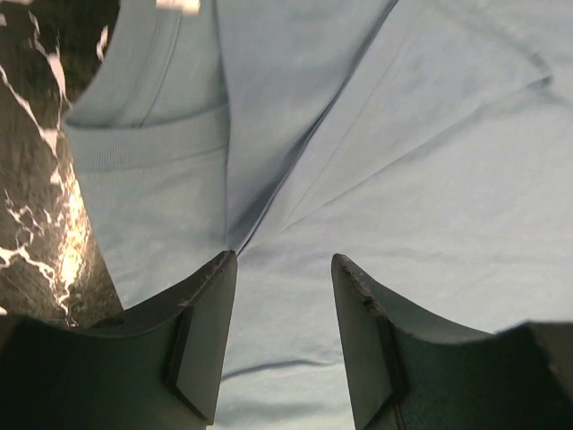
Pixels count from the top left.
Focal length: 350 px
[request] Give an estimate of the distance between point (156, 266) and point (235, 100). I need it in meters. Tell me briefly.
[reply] Roughly 0.105 m in a straight line.
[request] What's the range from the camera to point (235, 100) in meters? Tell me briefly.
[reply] 0.192 m from the camera.
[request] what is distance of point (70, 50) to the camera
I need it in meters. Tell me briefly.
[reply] Its depth is about 0.165 m.
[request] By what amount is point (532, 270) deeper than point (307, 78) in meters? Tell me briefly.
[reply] Point (532, 270) is 0.098 m farther back.
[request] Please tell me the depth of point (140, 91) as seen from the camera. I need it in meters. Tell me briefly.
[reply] The camera is 0.178 m from point (140, 91).
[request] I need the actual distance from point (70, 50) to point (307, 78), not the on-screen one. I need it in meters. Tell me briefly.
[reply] I'd say 0.121 m.
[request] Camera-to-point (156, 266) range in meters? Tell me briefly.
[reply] I'd say 0.204 m.
